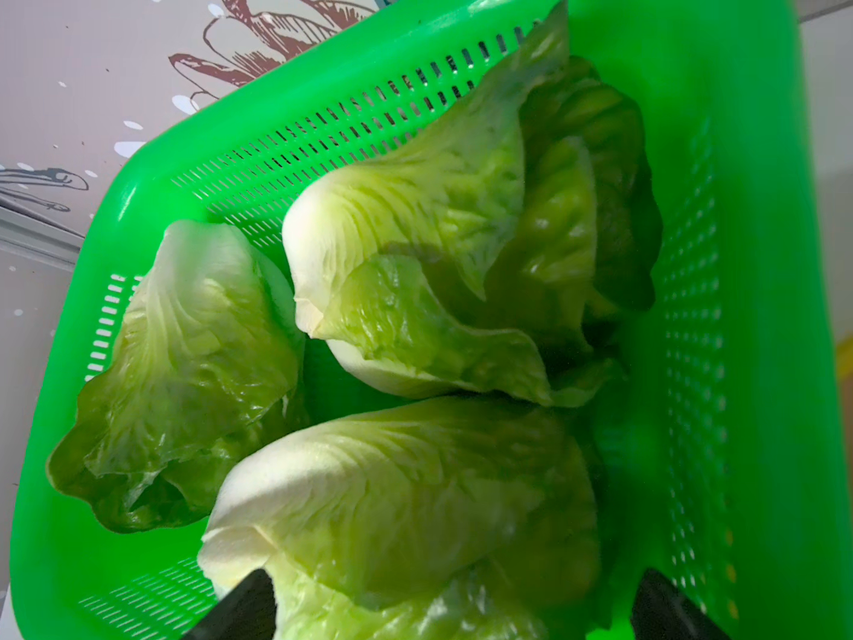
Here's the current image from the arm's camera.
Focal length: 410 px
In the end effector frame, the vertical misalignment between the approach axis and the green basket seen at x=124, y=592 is 13.4 centimetres down.
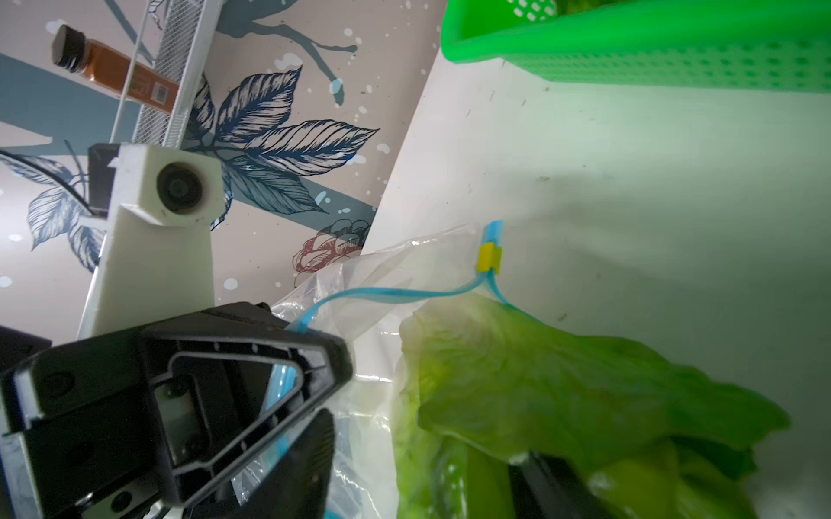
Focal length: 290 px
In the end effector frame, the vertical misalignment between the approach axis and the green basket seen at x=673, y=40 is 10.4 centimetres up.
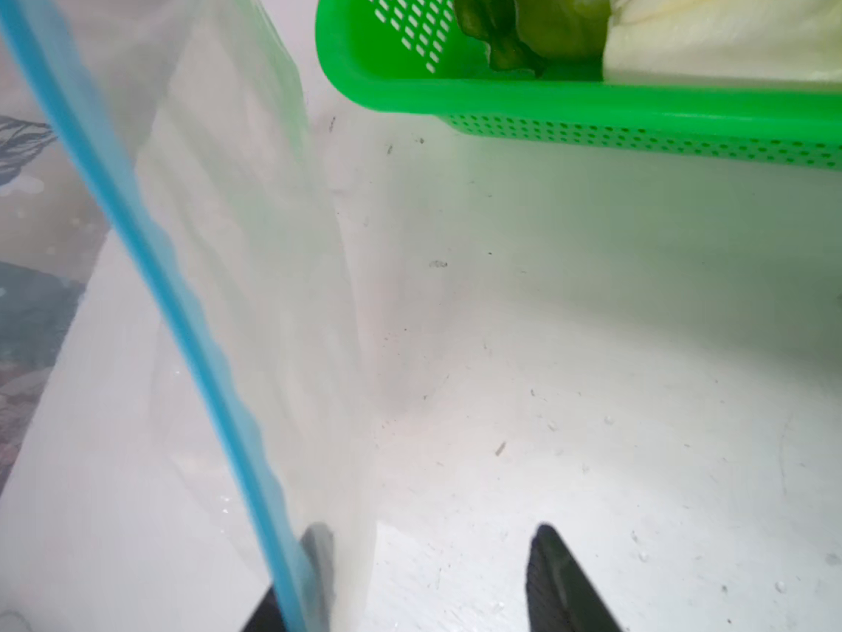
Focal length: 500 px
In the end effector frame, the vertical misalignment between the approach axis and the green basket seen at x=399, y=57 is 5.9 centimetres up.
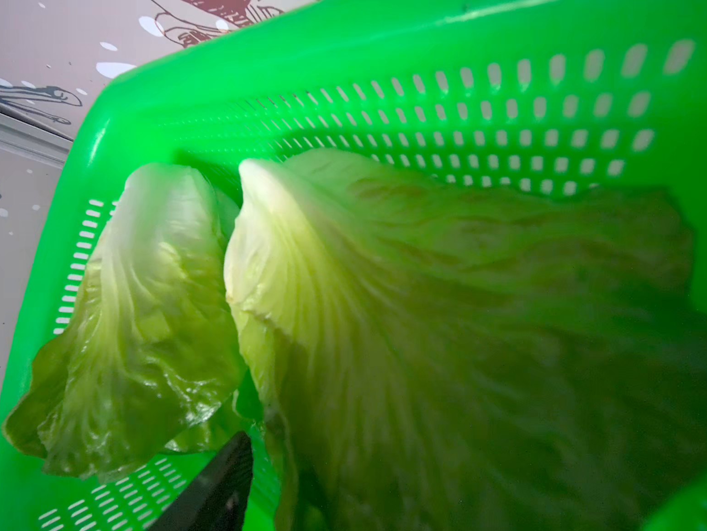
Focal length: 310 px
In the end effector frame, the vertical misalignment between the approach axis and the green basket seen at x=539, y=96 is 9.0 centimetres up.
